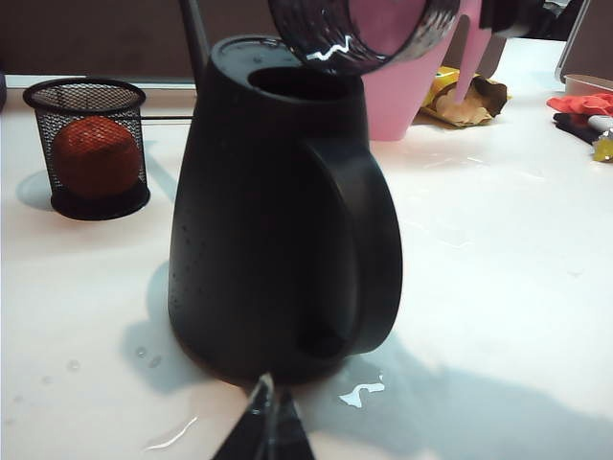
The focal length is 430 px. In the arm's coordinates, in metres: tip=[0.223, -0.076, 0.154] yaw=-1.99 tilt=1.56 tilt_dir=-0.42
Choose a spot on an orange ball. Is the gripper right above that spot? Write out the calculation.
Orange ball: pixel (97, 153)
Spot straight below the gripper: below the picture
Offset right in the picture ≈ -0.168 m
Offset up in the picture ≈ 0.276 m
Picture right, in the arm's axes = (cos(yaw), sin(yaw)) = (cos(-1.99), sin(-1.99)) = (-0.407, -0.913)
Picture up, in the arm's axes = (-sin(yaw), cos(yaw)) = (0.913, -0.407)
Move = offset right × picture right + offset up × picture up = -0.168 × (-0.407, -0.913) + 0.276 × (0.913, -0.407) = (0.320, 0.041) m
Target = tip + move = (0.223, -0.076) + (0.320, 0.041) = (0.543, -0.035) m
Length of the move = √(0.320² + 0.041²) = 0.323 m
Lined up (within 0.02 m)? 0.323 ≥ 0.02, so no
